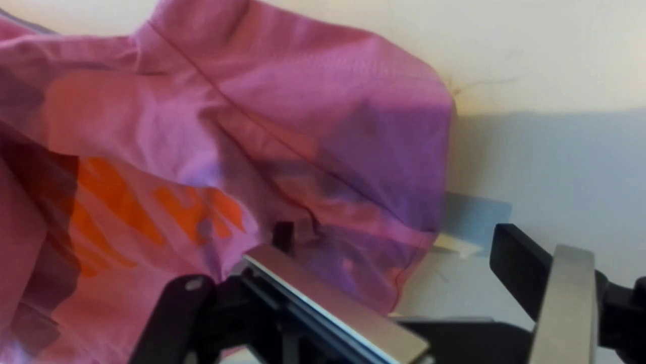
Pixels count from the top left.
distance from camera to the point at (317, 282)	0.098 metres.
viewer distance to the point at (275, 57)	0.148 metres.
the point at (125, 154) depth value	0.167 metres.
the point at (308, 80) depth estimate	0.146 metres.
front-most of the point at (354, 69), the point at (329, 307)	The point at (329, 307).
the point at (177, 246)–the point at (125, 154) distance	0.053 metres.
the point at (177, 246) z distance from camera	0.189 metres.
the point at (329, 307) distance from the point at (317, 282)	0.011 metres.
